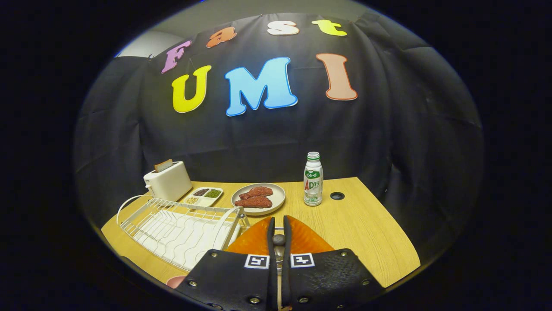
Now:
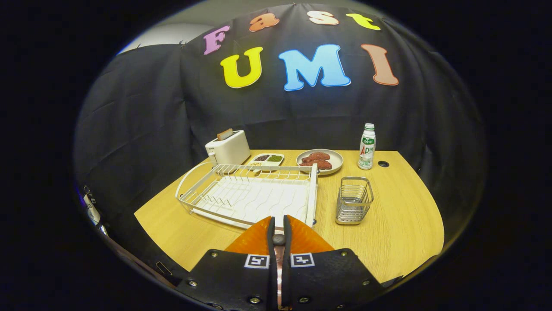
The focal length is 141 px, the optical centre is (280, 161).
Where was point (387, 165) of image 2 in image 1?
[342, 196]
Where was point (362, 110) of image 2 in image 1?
[311, 134]
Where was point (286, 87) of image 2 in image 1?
[228, 112]
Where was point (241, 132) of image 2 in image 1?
[180, 163]
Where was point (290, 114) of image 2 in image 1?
[231, 142]
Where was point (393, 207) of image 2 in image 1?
hidden
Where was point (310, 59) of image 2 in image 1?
[255, 77]
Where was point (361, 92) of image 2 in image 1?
[310, 111]
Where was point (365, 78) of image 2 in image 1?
[316, 95]
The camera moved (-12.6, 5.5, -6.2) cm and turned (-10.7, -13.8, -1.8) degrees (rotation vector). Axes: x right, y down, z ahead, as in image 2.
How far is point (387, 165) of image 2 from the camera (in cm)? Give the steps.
In image 1: (342, 196)
Lens distortion: too large to triangulate
Estimated depth ~ 47.0 cm
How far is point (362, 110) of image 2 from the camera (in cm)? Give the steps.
In image 1: (311, 134)
Lens distortion: too large to triangulate
Estimated depth ~ 55.6 cm
